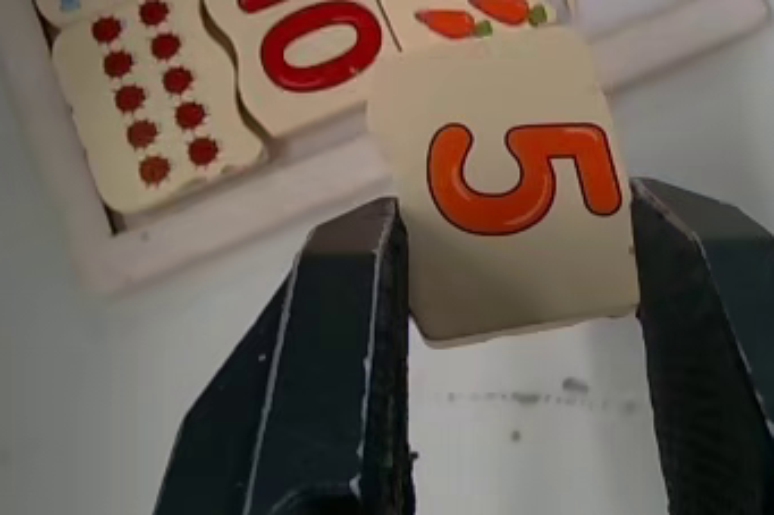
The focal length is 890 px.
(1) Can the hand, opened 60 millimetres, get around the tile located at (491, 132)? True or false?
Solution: True.
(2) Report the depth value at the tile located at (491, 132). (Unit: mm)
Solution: Estimated at 101 millimetres.
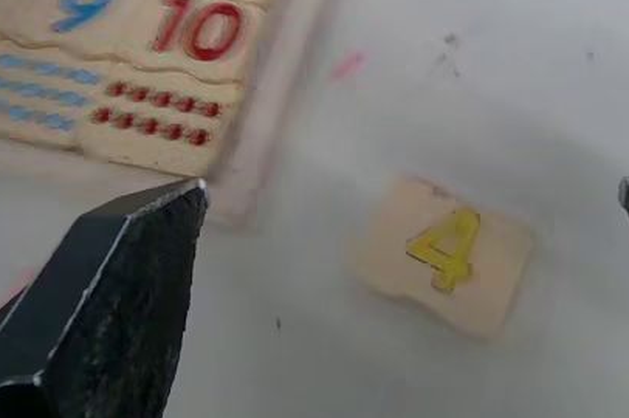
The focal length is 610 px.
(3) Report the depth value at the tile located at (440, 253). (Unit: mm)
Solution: Estimated at 140 millimetres.
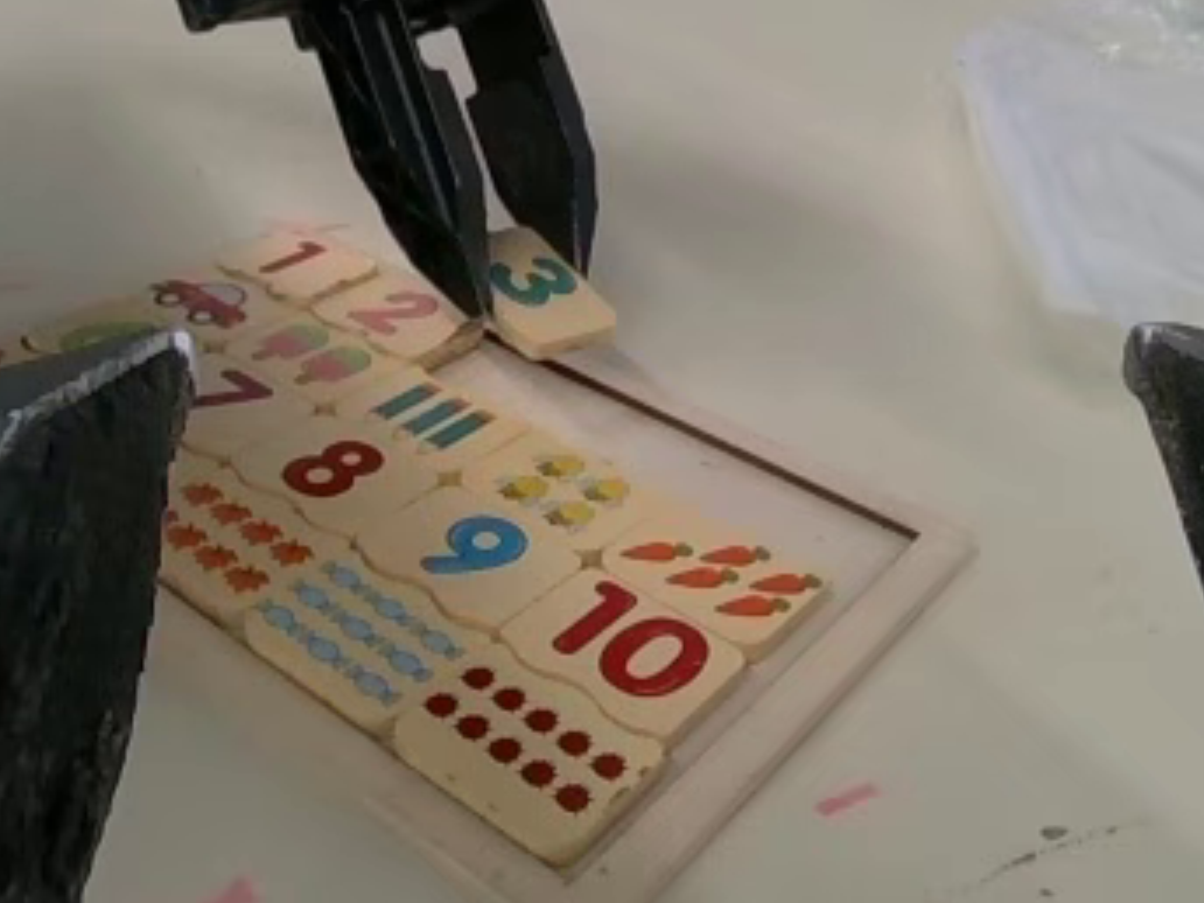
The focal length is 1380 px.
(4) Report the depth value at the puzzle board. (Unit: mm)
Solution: Estimated at 218 millimetres.
